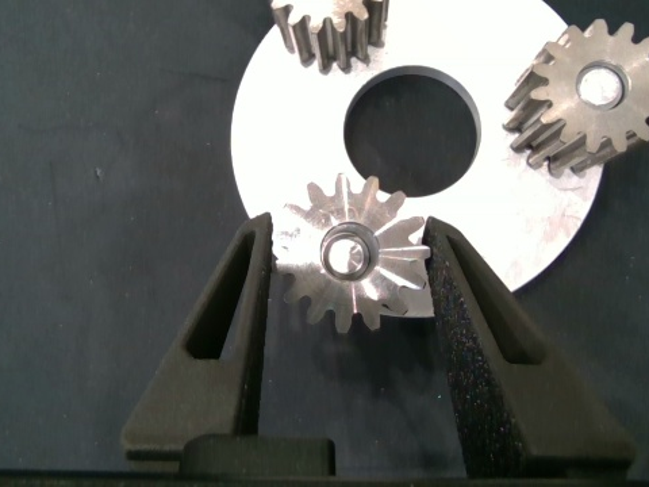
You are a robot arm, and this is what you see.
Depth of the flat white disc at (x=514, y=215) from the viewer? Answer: About 16.7 centimeters from the camera.
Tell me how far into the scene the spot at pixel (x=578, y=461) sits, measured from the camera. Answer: The spot at pixel (x=578, y=461) sits about 6.5 centimeters away.
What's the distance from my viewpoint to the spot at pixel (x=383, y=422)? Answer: Looks like 16.8 centimeters.
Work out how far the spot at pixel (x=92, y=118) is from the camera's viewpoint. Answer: That's 18.3 centimeters.
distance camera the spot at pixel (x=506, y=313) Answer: The spot at pixel (x=506, y=313) sits about 9.1 centimeters away.
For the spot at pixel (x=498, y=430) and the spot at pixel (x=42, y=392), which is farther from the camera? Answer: It would be the spot at pixel (x=42, y=392).
